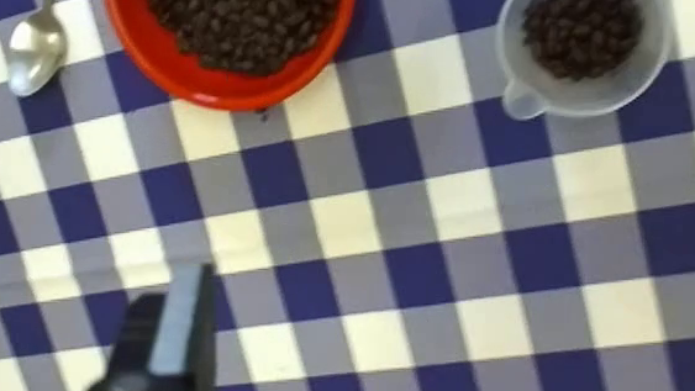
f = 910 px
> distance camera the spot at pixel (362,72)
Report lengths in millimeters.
Roughly 585 millimeters.
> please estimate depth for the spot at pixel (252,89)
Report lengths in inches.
That's 22.3 inches.
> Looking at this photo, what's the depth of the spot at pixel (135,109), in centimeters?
That's 63.4 centimeters.
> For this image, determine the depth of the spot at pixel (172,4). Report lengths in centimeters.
Somewhere near 58.0 centimeters.
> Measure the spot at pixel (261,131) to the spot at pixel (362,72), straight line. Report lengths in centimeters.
Looks like 8.2 centimeters.
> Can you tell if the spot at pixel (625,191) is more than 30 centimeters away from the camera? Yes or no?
Yes.
